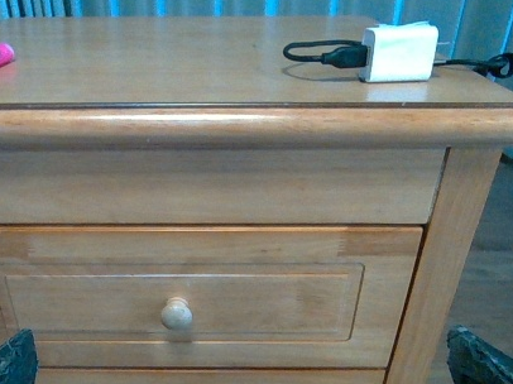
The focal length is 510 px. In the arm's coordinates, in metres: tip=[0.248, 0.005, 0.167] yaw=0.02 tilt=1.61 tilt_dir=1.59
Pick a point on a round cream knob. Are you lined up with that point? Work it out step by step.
Round cream knob: pixel (177, 313)
Going straight down, the gripper lands: below the image
Gap right in the image ≈ -0.025 m
Gap up in the image ≈ 0.244 m
Image right, in the arm's axes = (cos(yaw), sin(yaw)) = (cos(0.02), sin(0.02)) = (1.000, 0.020)
Image up, in the arm's axes = (-sin(yaw), cos(yaw)) = (-0.020, 1.000)
Move = gap right × image right + gap up × image up = -0.025 × (1.000, 0.020) + 0.244 × (-0.020, 1.000) = (-0.030, 0.243) m
Goal = tip + move = (0.248, 0.005) + (-0.030, 0.243) = (0.218, 0.248) m
Length of the move = √((-0.030)² + 0.243²) = 0.245 m
Lined up (within 0.02 m)? 0.245 ≥ 0.02, so no
